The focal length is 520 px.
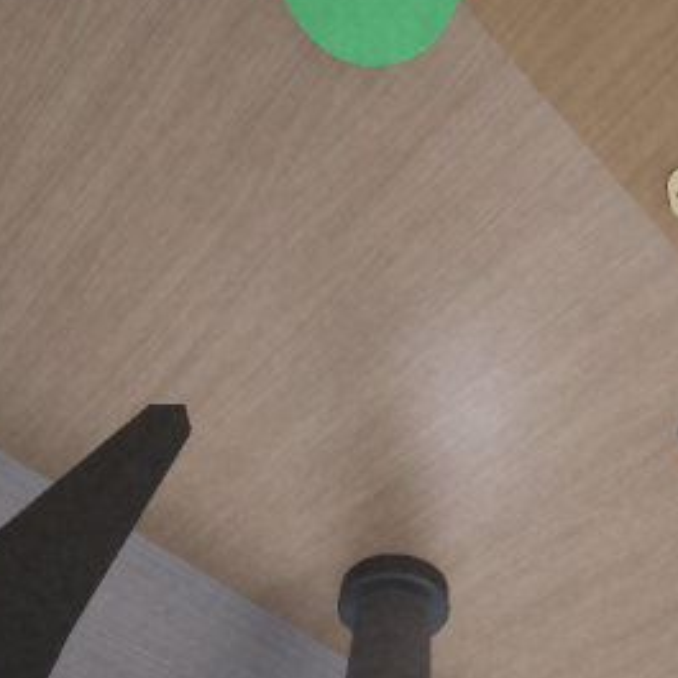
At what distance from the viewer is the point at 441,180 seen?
27.4 cm

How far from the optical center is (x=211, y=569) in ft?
1.450

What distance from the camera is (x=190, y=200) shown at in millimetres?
306

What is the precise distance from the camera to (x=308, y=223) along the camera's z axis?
299mm

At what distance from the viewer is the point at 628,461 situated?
331 mm

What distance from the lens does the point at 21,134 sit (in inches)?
12.11

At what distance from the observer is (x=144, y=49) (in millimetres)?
277

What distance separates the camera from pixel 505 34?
239mm
